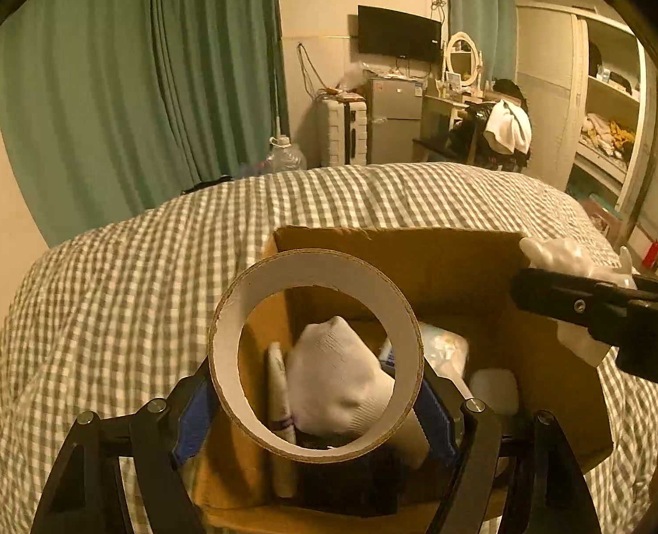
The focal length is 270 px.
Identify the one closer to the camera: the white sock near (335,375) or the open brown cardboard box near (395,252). The white sock.
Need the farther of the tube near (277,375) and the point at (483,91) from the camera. The point at (483,91).
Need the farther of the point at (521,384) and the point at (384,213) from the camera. The point at (384,213).
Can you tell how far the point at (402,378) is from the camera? ~101 mm.
